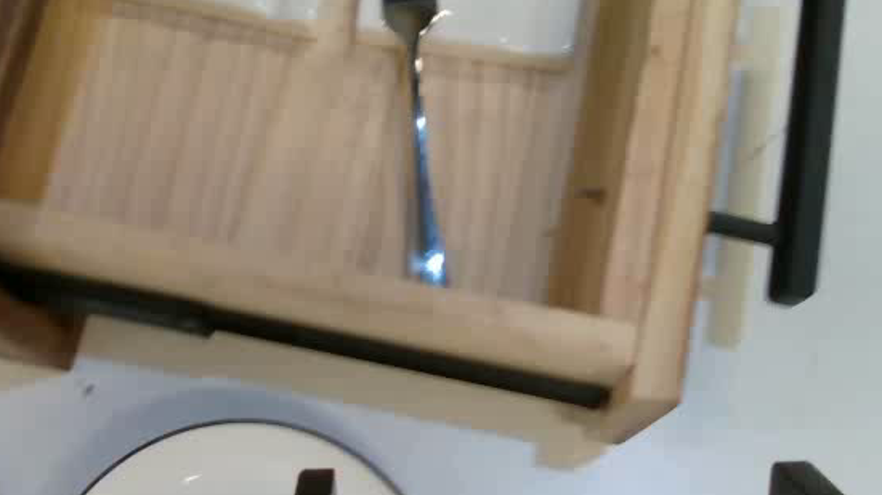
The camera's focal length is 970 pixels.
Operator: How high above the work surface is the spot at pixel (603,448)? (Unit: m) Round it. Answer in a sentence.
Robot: Its height is 0.00 metres.
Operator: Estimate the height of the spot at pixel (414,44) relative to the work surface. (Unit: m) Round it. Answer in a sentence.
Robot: Its height is 0.04 metres.
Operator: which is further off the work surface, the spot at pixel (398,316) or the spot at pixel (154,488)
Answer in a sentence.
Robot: The spot at pixel (398,316) is higher.
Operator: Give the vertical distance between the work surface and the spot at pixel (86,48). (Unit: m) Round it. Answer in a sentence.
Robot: Its height is 0.03 metres.
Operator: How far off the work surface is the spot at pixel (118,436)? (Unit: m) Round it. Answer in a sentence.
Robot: It's 0.00 metres up.
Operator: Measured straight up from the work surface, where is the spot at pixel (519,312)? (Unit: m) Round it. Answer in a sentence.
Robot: It's 0.11 metres up.
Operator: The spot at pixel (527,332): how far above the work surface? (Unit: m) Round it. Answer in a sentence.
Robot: Its height is 0.11 metres.
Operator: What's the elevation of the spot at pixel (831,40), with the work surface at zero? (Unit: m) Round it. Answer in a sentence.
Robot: It's 0.07 metres up.
